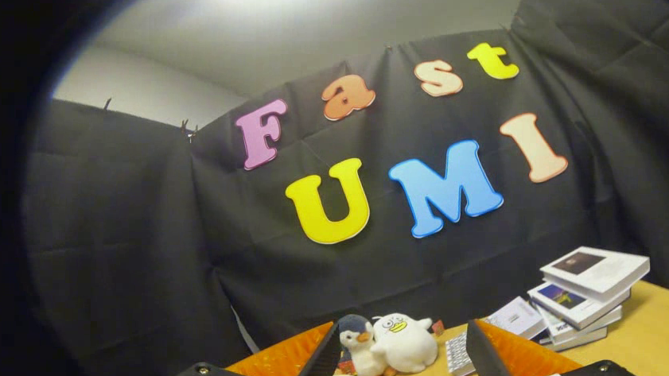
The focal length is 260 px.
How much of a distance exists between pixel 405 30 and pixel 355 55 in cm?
147.4

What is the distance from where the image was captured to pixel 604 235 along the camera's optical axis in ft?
1.855

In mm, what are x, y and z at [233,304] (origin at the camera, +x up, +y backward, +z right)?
(-577, -1035, -505)

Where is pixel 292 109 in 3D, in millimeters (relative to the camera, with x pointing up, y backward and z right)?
(432, -1201, -219)

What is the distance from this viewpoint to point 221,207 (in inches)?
44.78

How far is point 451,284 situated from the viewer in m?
0.795

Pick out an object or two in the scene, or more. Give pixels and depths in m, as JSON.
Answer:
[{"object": "small white keyboard", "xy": [458, 354], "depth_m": 0.421}, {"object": "dark penguin", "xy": [356, 348], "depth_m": 0.522}, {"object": "white duck", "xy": [404, 342], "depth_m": 0.500}]

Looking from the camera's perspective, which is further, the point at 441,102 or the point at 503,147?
the point at 441,102

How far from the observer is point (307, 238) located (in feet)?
3.344

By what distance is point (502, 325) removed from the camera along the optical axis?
0.415 metres

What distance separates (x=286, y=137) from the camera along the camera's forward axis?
1170 millimetres

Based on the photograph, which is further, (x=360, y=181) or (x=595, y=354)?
(x=360, y=181)

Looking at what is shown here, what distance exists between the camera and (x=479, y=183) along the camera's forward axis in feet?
2.755

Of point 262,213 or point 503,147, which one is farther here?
point 262,213

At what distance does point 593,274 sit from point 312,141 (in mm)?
1114

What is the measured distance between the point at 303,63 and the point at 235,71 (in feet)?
2.437

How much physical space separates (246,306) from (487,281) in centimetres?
101.7

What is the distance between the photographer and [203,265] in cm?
103.9
